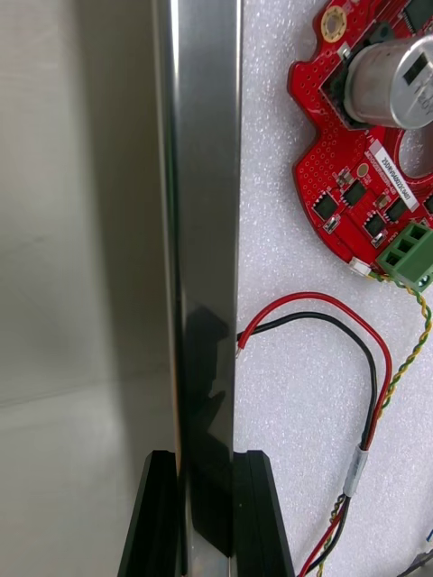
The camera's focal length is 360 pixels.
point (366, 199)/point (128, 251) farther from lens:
point (366, 199)
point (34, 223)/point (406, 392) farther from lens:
point (406, 392)
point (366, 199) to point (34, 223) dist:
10.2 centimetres
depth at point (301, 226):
12.2 centimetres
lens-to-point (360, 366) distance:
16.4 centimetres
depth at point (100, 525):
12.5 centimetres
